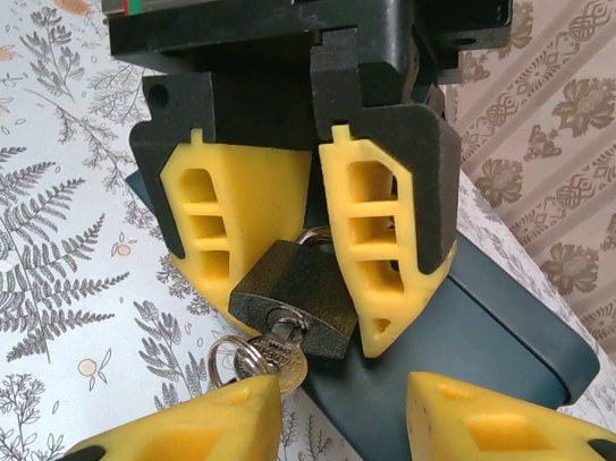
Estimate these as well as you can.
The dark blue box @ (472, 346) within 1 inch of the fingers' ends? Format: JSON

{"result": false}

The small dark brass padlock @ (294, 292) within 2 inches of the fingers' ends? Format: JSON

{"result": true}

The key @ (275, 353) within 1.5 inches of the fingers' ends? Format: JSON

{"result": true}

